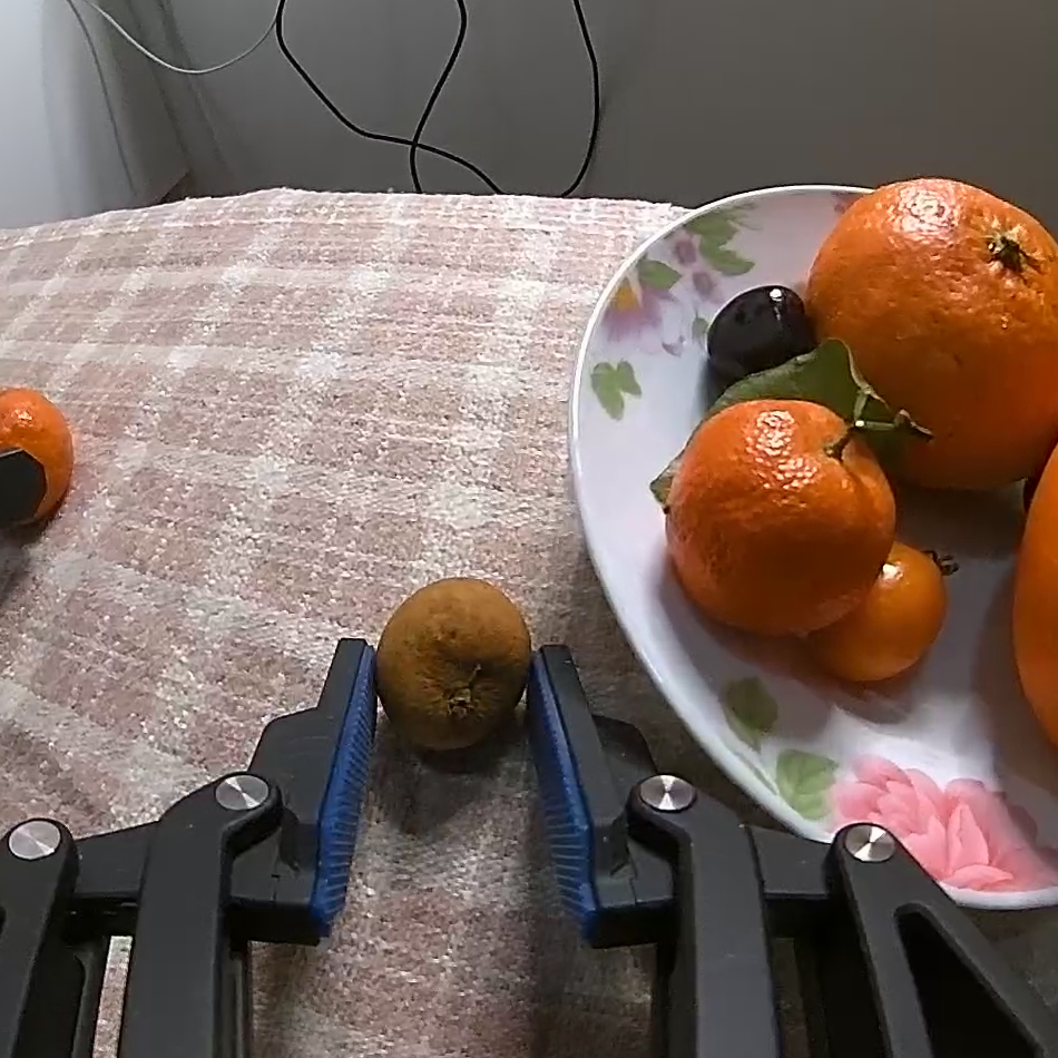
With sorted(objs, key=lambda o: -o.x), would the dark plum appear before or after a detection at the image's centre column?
before
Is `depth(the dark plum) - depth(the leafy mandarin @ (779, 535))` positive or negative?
positive
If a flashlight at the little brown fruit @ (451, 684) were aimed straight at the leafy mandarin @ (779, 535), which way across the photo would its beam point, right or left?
right
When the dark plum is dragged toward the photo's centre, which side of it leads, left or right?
left
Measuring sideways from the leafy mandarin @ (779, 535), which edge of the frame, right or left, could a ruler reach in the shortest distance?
right
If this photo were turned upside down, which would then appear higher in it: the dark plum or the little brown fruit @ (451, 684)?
the little brown fruit
